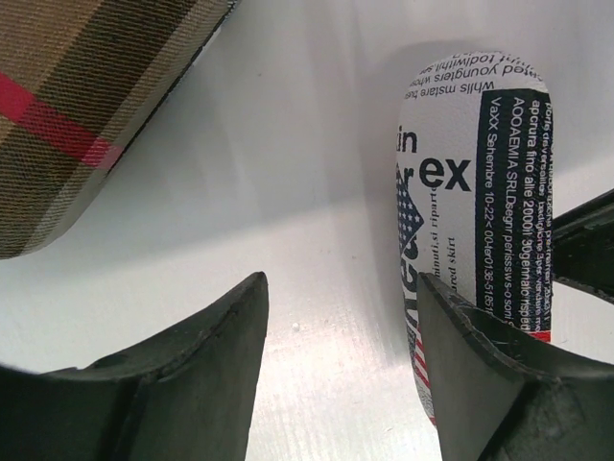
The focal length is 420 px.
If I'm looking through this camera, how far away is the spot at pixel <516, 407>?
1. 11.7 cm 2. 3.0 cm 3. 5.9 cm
3
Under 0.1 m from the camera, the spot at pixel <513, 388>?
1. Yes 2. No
1
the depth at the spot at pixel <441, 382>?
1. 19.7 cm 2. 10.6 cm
2
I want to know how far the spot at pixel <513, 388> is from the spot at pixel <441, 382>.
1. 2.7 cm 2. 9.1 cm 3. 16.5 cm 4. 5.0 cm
4
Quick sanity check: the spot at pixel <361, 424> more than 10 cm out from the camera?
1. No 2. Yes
2
